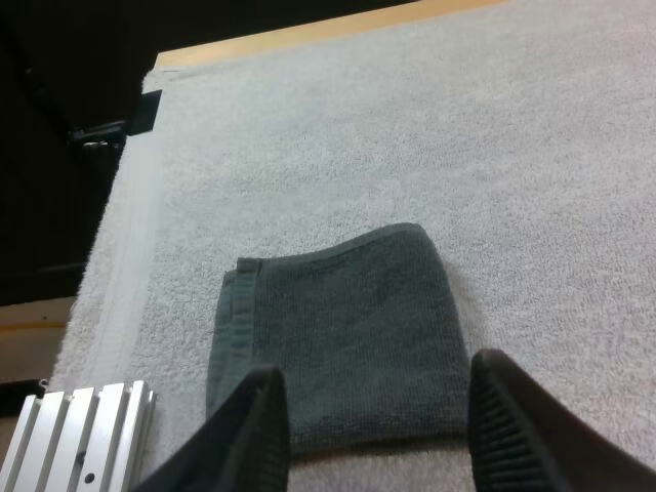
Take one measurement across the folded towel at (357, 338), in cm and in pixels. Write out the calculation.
True span ≈ 14.2 cm
Edges: (209, 359), (459, 325)
Span in pixels = sqrt((459 - 209)^2 + (359 - 325)^2) = 252 px
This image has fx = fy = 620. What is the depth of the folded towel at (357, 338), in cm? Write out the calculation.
Depth = focal length * true span / span in pixels = 620 * 14.2 / 252 = 34.9 cm
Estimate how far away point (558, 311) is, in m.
0.351
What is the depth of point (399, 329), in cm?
33.4
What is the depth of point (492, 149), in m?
0.444
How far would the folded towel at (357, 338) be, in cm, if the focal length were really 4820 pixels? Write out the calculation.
Depth = focal length * true span / span in pixels = 4820 * 14.2 / 252 = 271.6 cm
